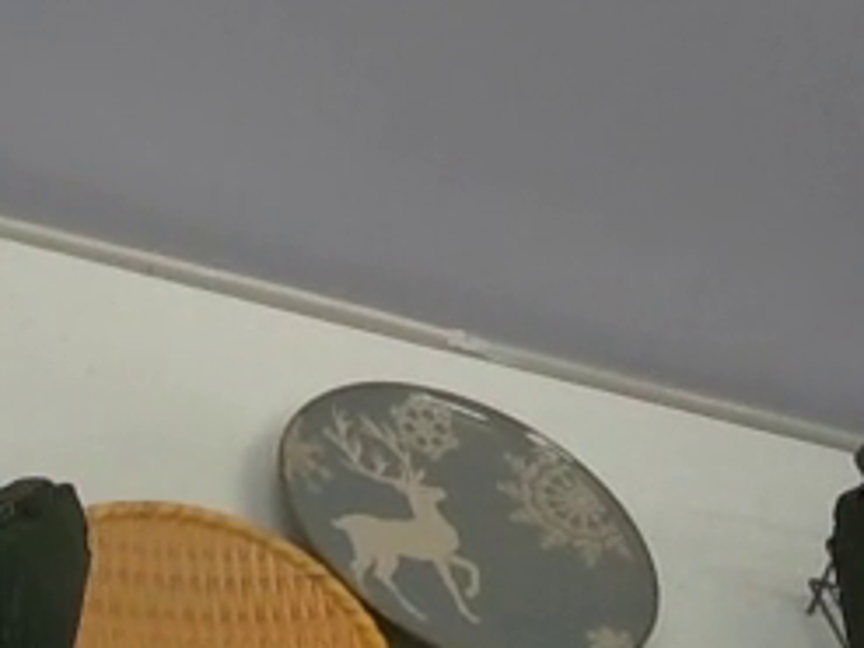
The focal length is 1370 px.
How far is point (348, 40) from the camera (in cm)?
76.5
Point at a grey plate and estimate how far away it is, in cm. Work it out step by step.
Location: (452, 516)
Edges: (281, 438), (651, 623)
Apparent size = sqrt((651 - 281)^2 + (623 - 438)^2) = 414 px
Actual size ≈ 21.0 cm
Distance = focal length * actual size / apparent size = 1370 * 21.0 / 414 = 69.5 cm
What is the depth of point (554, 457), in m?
0.784
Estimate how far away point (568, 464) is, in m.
0.783
